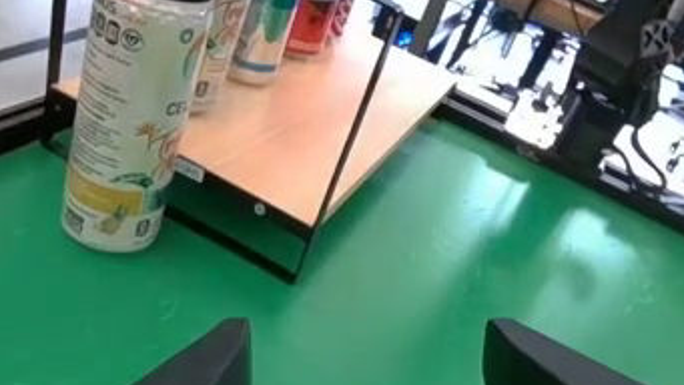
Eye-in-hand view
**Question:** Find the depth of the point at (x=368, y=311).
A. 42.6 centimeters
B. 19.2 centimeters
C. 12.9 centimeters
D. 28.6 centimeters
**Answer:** A

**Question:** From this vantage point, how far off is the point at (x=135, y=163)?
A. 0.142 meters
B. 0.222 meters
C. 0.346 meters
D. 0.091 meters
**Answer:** C

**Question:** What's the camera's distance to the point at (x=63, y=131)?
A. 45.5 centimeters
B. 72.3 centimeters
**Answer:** A

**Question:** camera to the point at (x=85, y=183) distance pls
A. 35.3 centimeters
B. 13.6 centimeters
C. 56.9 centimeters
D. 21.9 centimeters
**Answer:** A

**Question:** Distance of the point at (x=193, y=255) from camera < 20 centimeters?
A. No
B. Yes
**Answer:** A

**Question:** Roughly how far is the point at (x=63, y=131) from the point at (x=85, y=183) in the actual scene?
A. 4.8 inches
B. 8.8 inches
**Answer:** A

